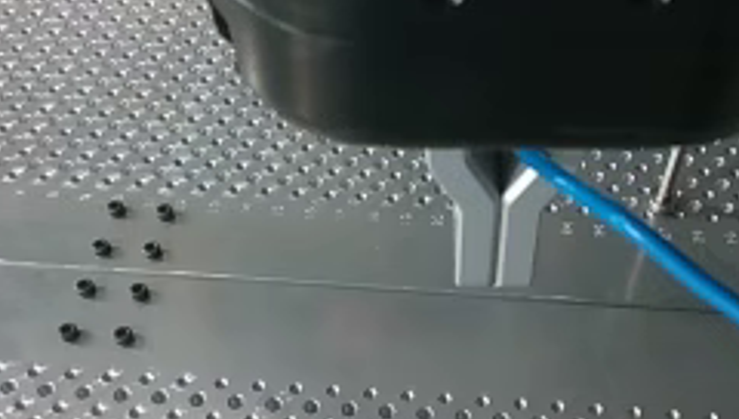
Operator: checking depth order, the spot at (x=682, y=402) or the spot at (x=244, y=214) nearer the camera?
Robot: The spot at (x=682, y=402)
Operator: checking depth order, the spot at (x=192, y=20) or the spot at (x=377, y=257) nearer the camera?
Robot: The spot at (x=377, y=257)
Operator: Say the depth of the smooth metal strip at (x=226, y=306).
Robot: 53.8 cm
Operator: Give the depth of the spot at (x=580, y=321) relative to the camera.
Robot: 52.4 cm
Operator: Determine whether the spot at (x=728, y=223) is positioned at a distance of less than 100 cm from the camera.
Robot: Yep
